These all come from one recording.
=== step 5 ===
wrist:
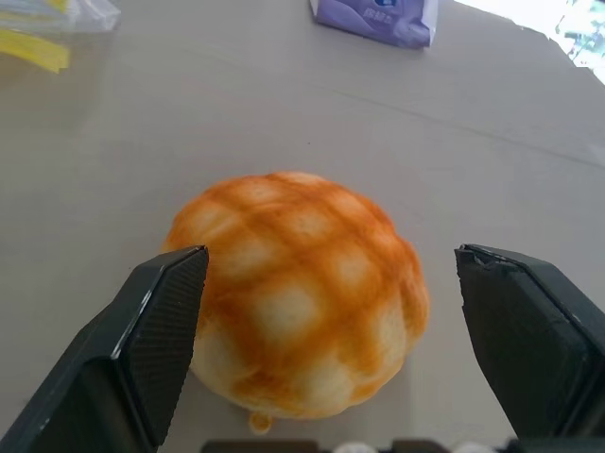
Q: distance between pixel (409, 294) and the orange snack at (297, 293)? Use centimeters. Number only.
4.1
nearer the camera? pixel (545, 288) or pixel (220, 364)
pixel (545, 288)
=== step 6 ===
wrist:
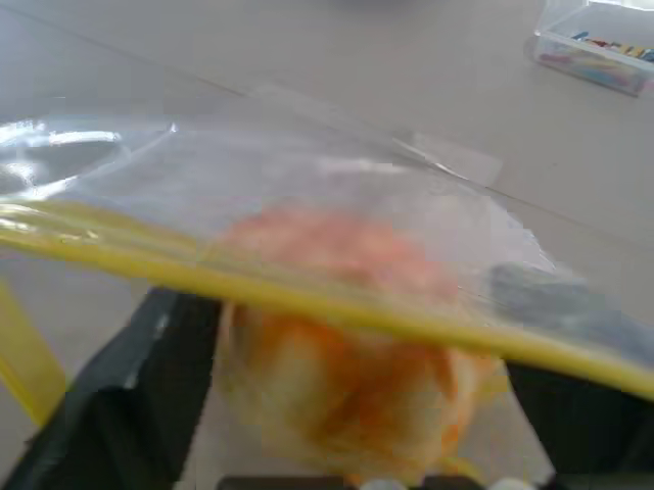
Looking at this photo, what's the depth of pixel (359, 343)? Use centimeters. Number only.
7.8
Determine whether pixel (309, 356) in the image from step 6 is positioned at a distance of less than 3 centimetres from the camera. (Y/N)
N
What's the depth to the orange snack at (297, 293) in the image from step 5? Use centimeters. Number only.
10.0
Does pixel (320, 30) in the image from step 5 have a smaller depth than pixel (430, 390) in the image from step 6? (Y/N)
N
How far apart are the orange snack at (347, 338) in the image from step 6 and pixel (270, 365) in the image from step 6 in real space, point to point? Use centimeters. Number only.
1.8
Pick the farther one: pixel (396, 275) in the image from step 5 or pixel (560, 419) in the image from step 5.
pixel (396, 275) in the image from step 5
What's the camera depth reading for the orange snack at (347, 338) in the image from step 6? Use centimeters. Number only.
7.8
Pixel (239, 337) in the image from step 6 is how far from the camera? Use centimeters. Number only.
8.7
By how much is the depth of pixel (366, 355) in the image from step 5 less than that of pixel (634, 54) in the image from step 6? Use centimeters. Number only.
22.5
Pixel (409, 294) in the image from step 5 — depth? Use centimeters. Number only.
11.9
